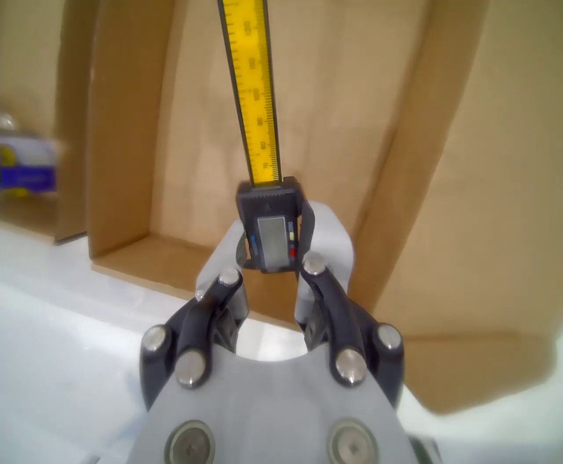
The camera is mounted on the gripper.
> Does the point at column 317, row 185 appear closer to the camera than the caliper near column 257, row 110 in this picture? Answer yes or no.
no
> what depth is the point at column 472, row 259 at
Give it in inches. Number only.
5.4
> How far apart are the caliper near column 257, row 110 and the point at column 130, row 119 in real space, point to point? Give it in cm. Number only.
13.4
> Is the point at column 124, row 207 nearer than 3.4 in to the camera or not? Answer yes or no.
no
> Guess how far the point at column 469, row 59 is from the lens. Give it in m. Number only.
0.099
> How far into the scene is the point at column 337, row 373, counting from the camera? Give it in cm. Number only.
5.4
